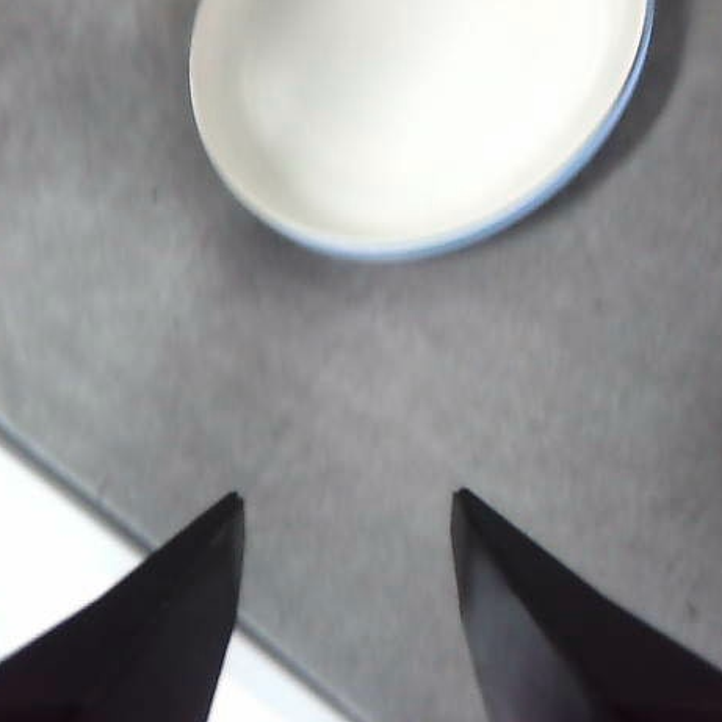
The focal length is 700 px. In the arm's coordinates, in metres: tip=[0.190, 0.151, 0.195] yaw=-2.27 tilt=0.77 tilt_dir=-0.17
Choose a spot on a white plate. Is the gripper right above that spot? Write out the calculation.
White plate: pixel (389, 113)
Spot straight below the gripper: (538, 533)
Offset right in the image ≈ -0.053 m
Offset up in the image ≈ 0.189 m
Image right, in the arm's axes = (cos(yaw), sin(yaw)) = (cos(-2.27), sin(-2.27)) = (-0.644, -0.765)
Image up, in the arm's axes = (-sin(yaw), cos(yaw)) = (0.765, -0.644)
Move = offset right × image right + offset up × image up = -0.053 × (-0.644, -0.765) + 0.189 × (0.765, -0.644) = (0.179, -0.081) m
Goal = tip + move = (0.190, 0.151) + (0.179, -0.081) = (0.369, 0.070) m
Distance to move = √(0.179² + (-0.081)²) = 0.196 m
Lined up (within 0.02 m)? 0.196 ≥ 0.02, so no
